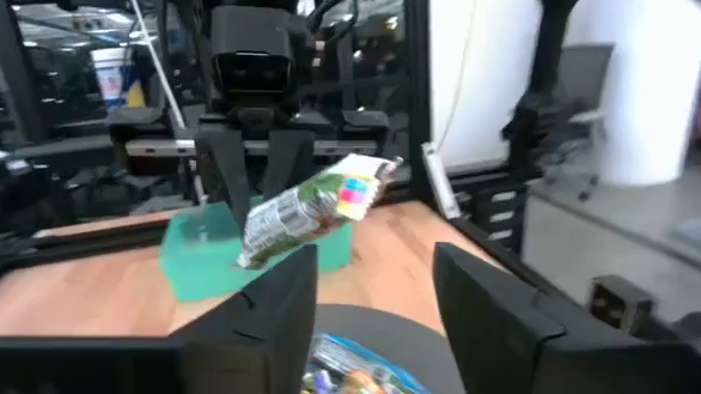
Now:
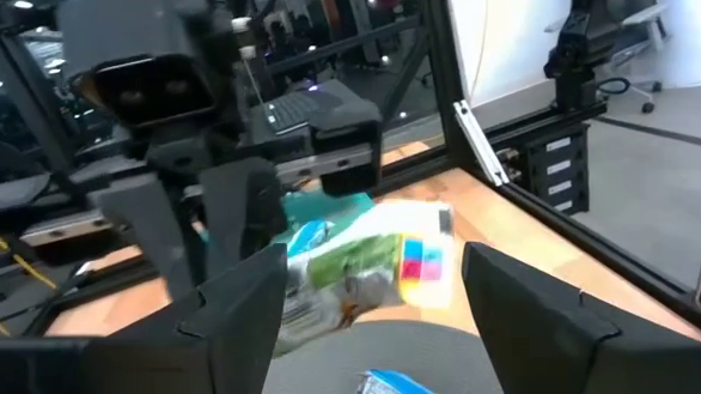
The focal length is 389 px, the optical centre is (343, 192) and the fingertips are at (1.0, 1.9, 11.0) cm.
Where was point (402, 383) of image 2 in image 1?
[352, 345]
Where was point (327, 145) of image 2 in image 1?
[348, 136]
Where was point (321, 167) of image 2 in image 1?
[342, 149]
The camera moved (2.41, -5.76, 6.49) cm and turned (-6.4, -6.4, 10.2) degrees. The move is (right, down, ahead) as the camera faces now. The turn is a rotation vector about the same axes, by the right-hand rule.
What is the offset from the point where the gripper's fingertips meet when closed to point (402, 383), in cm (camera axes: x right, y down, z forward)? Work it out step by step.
Same point in image 1: (352, 345)
Lens distortion: small
Without the rotation = (352, 345) rotated by (6.4, 6.4, -10.2) degrees = (417, 291)
Shift in y = 291 - 383 = -92 px
Pixels from centre = 291 - 192 = 99 px
Depth = (focal length * move down - pixels from centre * move ahead) / shift = (389 * (-5.76) - 99 * 6.49) / (-92) = (-2240.64 - 642.51) / (-92) = -2883.15 / (-92) = 31.3 cm
Right of the camera = (x - centre x) * depth / focal length = (402 - 343) * 31.3 / 389 = 4.7 cm
Down from the camera = (y - centre y) * depth / focal length = (383 - 192) * 31.3 / 389 = 15.4 cm
Offset = (right, down, depth) - fingertips = (4.7, 15.4, 31.3) - (1.0, 1.9, 11.0) = (3.7, 13.5, 20.3) cm
Would the fingertips close on that exact spot? no
